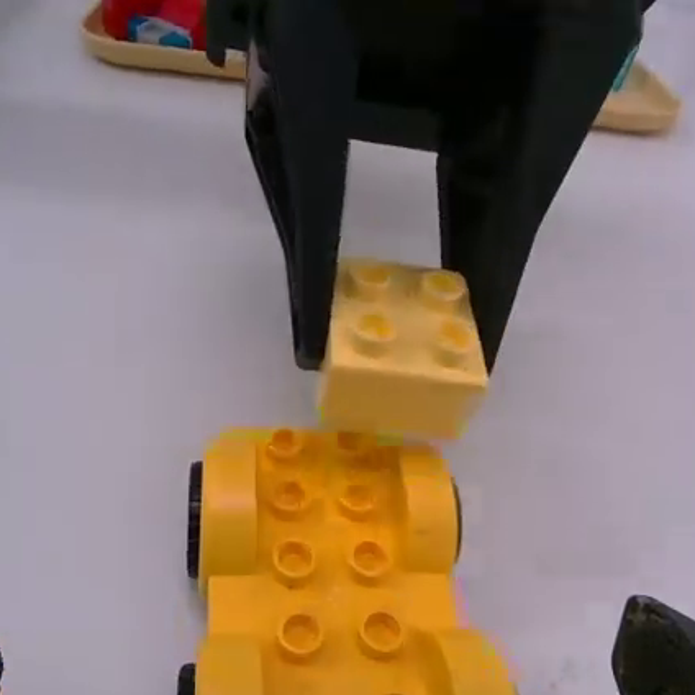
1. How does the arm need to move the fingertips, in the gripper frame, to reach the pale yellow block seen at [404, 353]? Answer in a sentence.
From the current fingertip position, the pale yellow block seen at [404, 353] is reached by moving 2.0 cm to the right, 2.4 cm up and 5.3 cm forward.
